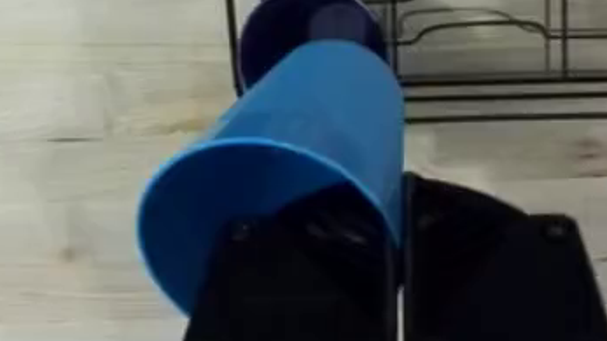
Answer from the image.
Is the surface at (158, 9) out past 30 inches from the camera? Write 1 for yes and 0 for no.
0
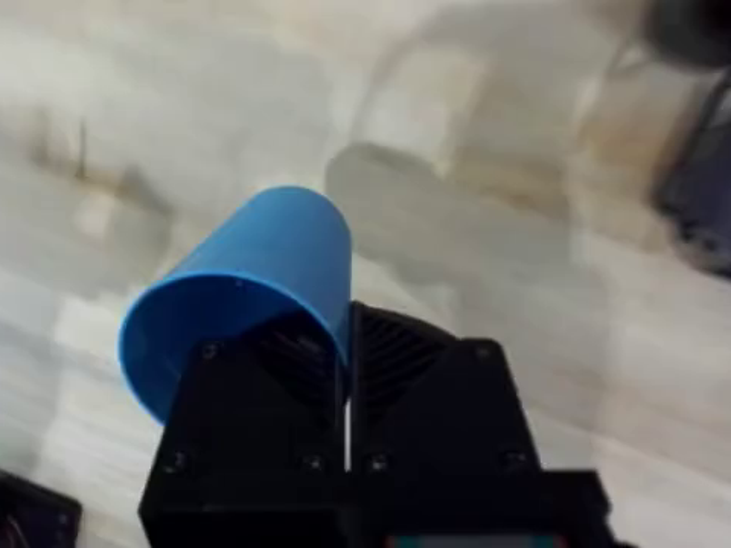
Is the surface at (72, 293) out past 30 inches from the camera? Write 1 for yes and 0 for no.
0
